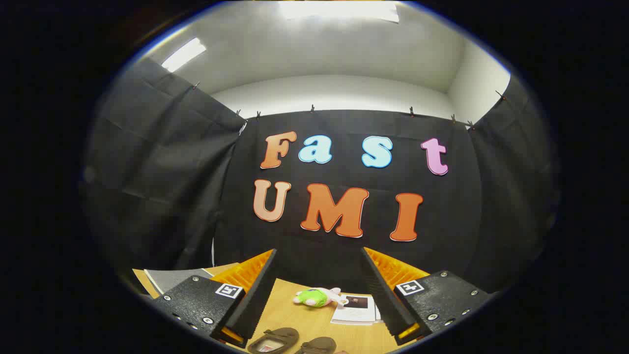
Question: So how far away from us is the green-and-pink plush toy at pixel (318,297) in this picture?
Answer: Roughly 45.2 centimetres

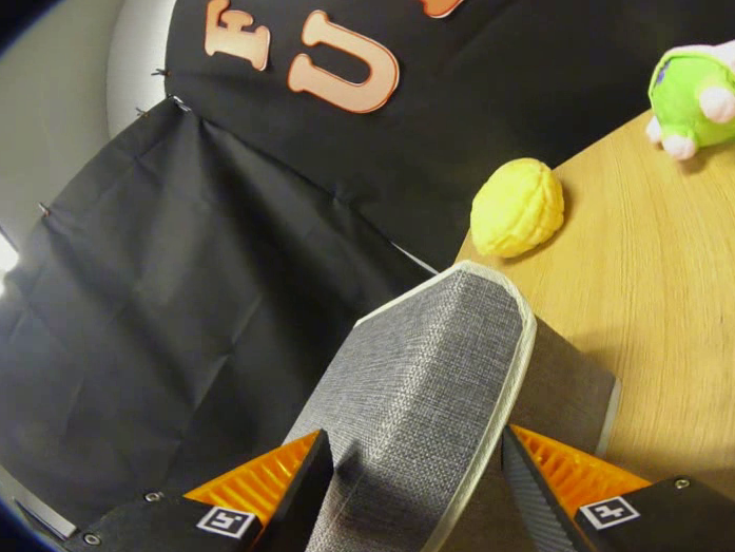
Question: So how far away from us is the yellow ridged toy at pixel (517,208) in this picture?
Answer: Roughly 41.3 centimetres

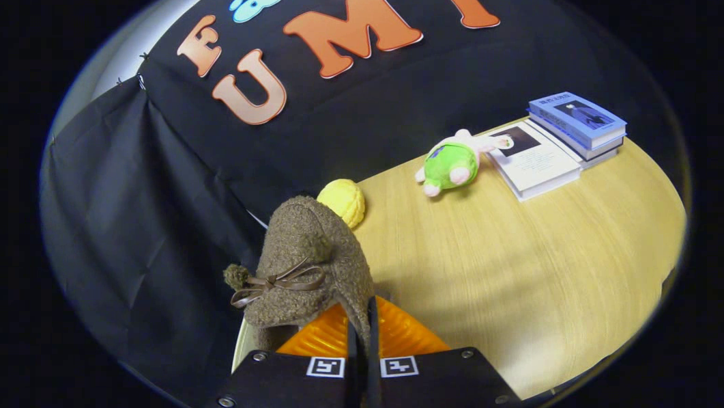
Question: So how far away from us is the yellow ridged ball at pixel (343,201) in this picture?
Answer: Roughly 55.5 centimetres

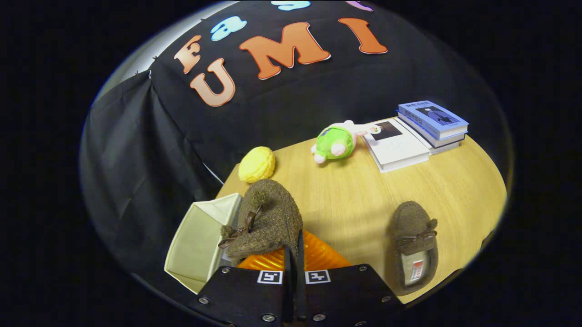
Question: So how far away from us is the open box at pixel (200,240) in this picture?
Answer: Roughly 28.3 centimetres

